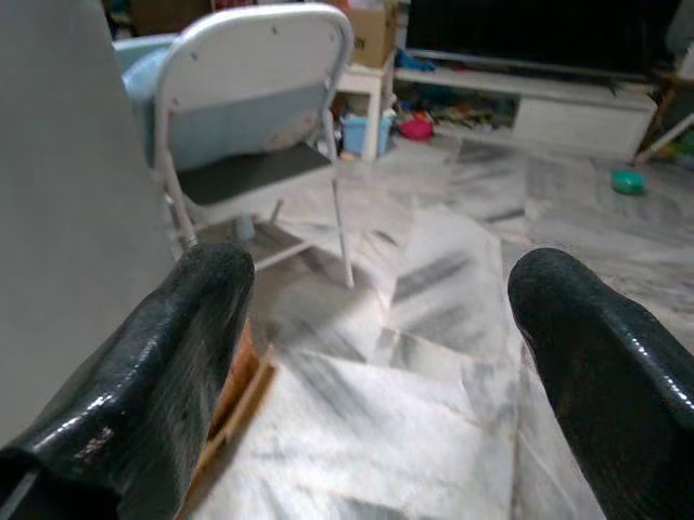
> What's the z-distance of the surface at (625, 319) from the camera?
6.9 centimetres
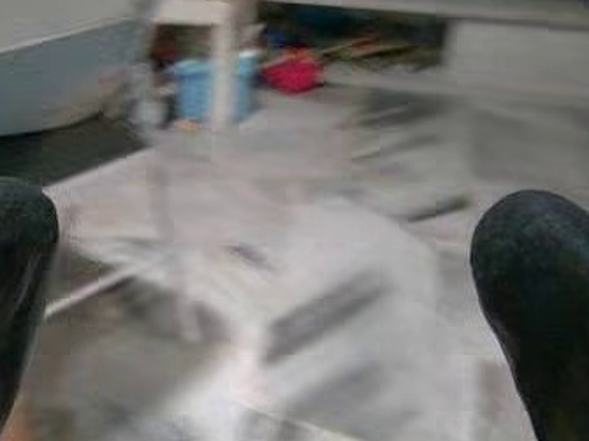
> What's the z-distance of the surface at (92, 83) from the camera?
99.0 centimetres
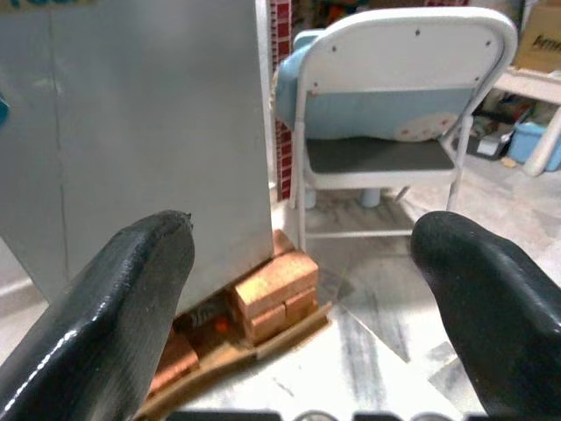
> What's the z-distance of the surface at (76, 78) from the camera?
45.0 centimetres
